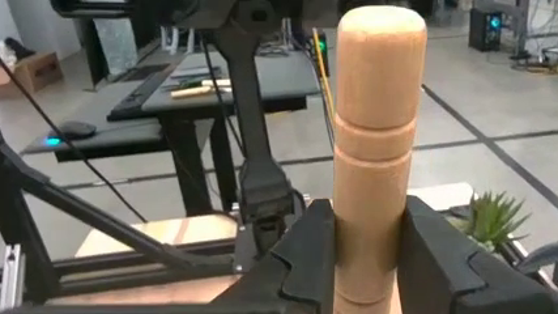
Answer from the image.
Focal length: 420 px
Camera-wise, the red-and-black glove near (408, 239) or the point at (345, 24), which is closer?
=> Can't see any red-and-black glove.
Distance between the point at (502, 98) and the point at (455, 288) please
Give it in metres. Roughly is fine.
=> Roughly 4.07m.
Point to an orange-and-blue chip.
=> Can't see any orange-and-blue chip.
What's the camera's distance to the wooden handle near (370, 253)? Give it in metres. Roughly is fine.
=> Roughly 0.10m.
